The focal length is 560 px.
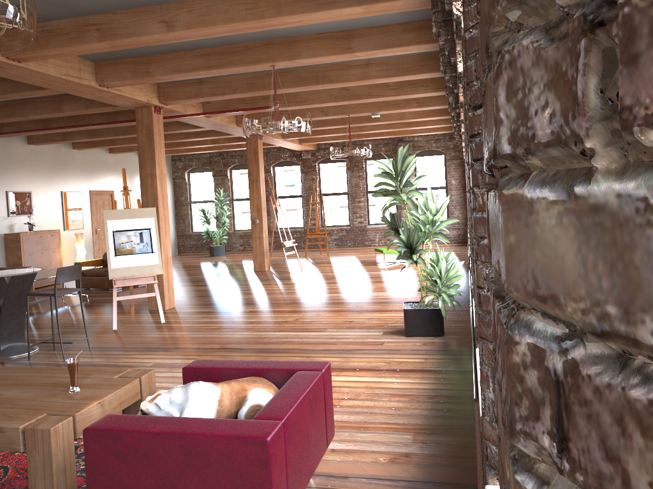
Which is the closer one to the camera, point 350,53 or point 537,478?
point 537,478

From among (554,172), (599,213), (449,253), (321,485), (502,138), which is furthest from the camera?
(449,253)

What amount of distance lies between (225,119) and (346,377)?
703 cm

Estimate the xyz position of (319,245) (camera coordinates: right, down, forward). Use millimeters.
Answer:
(-188, 761, 15879)

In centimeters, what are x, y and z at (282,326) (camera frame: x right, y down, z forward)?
(-54, 134, 700)

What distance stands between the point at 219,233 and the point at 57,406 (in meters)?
15.5

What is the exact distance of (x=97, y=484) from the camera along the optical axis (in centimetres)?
245

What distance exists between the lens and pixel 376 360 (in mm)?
5319

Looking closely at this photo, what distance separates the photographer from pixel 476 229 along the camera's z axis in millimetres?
1707

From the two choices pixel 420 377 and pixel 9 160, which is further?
pixel 9 160

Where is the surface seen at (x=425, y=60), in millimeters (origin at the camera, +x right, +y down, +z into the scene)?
(1307, -2089, 7447)

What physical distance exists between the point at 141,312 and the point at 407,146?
491cm

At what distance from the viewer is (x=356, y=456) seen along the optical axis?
3356 mm

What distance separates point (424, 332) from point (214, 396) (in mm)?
3603

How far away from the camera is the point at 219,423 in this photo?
7.98ft

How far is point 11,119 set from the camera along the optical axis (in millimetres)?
9130

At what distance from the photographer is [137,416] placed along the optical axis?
8.44 ft

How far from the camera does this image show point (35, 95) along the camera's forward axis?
7.45 metres

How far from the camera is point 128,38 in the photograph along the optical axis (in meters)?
5.22

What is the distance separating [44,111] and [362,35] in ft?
18.2

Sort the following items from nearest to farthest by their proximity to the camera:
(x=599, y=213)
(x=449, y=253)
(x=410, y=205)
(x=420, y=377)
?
(x=599, y=213), (x=420, y=377), (x=410, y=205), (x=449, y=253)

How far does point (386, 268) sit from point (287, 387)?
9.37 meters
